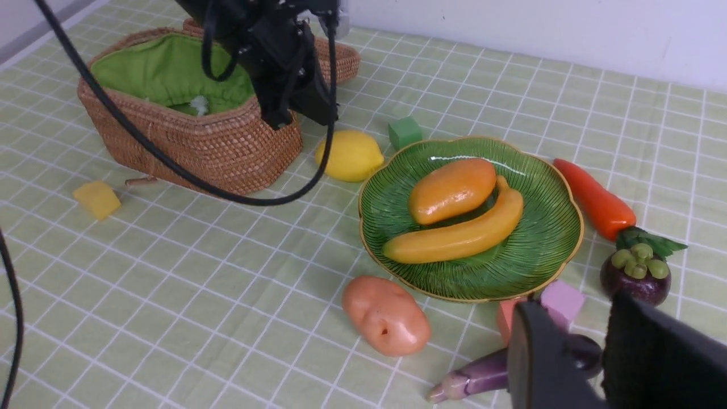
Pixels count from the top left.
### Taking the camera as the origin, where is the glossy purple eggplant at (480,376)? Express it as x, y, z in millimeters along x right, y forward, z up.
(96, 468, -148)

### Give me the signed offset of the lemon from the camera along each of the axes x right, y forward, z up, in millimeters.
(-22, 646, 70)

